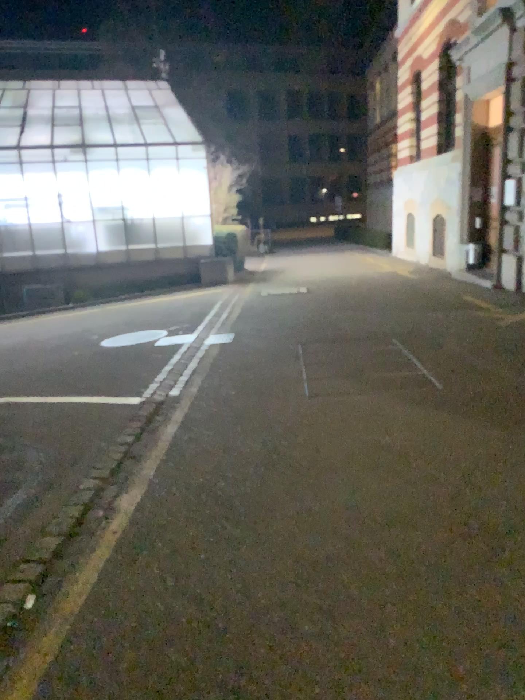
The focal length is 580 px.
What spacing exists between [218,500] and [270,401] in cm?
175

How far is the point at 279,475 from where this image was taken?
3.48m

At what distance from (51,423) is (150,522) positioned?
1.96 metres

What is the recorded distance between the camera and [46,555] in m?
2.79

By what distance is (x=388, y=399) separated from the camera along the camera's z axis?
15.4 ft

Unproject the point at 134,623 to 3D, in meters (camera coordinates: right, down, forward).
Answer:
(-0.50, 1.10, 2.26)

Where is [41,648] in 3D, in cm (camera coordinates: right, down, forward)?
(-82, 114, 214)

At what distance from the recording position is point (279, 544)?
2725 millimetres

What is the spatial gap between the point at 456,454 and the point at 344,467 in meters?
0.70

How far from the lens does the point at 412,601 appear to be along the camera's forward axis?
2.24m

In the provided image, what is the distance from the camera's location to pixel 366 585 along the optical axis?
2.36 meters

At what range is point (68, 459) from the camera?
394 cm

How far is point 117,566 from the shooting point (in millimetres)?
2662

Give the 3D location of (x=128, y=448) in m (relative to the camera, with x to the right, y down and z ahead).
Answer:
(-0.95, 0.76, 4.12)

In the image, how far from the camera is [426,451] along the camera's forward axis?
11.9 feet

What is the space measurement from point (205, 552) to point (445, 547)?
110 cm

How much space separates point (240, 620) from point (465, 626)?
83 centimetres
